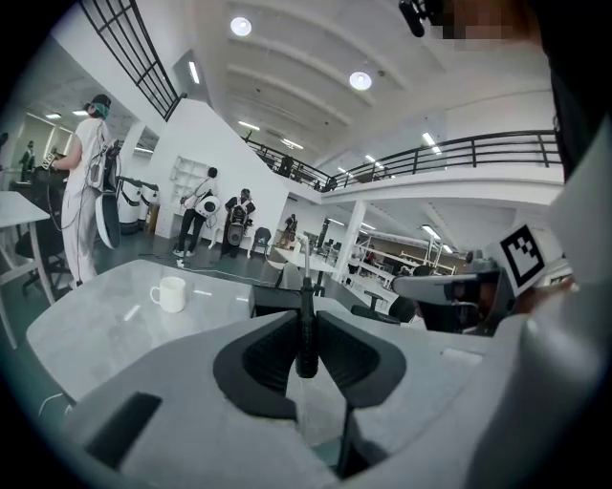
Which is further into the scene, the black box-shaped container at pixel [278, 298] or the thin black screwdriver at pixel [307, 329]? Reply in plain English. The black box-shaped container, by depth.
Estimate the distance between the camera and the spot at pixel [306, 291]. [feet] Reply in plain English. Roughly 0.4 ft from the viewpoint.
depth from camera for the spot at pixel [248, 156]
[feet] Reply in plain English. Maybe 10.3 ft.
